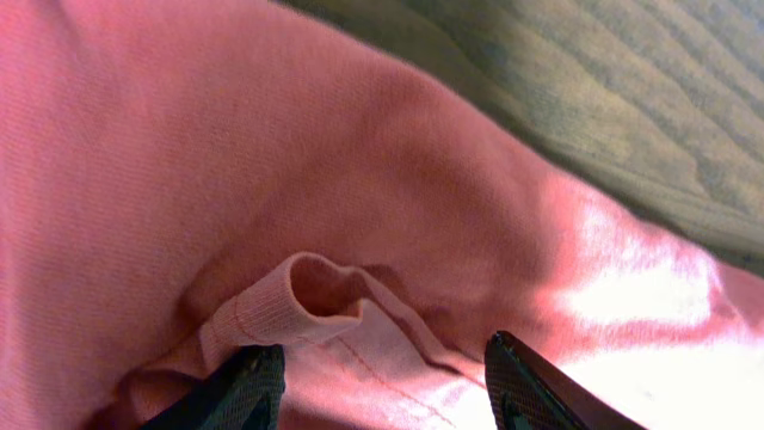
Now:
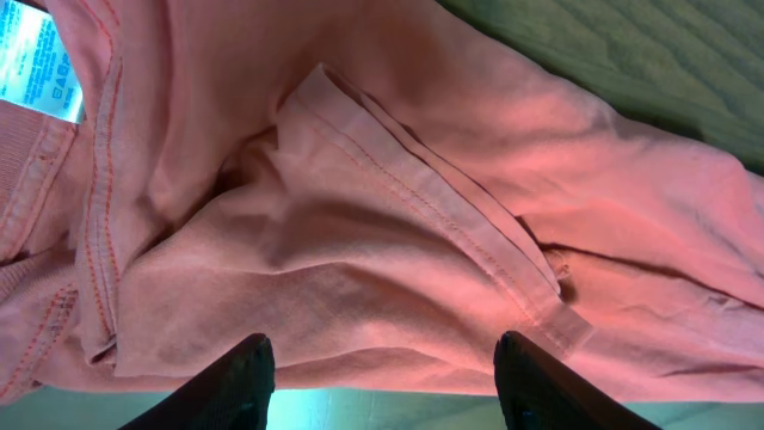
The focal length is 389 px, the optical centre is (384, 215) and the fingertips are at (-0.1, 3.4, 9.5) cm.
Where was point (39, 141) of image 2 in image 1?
out of view
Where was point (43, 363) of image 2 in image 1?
out of view
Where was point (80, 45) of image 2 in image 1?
out of view
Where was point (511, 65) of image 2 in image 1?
[596, 219]
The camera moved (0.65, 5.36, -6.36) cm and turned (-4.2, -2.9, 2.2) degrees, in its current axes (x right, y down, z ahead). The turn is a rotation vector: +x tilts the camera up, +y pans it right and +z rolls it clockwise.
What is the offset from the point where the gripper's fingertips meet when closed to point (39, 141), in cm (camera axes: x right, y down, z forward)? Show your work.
Match in image 1: out of view, so can't triangulate
Depth by eye ≈ 13.9 cm
Right of the camera ≈ -12.5 cm
Down from the camera ≈ -2.7 cm
From the fingertips = (right, down, depth) − fingertips = (-12.5, -2.7, 13.9) − (-0.1, 3.4, 9.5) = (-12.4, -6.1, 4.4) cm
Between the fingers? no
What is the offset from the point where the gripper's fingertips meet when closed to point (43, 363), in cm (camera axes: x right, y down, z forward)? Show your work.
Match in image 1: out of view, so can't triangulate
Depth by eye ≈ 15.8 cm
Right of the camera ≈ -14.0 cm
Down from the camera ≈ 6.1 cm
From the fingertips = (right, down, depth) − fingertips = (-14.0, 6.1, 15.8) − (-0.1, 3.4, 9.5) = (-13.9, 2.7, 6.3) cm
Between the fingers? no
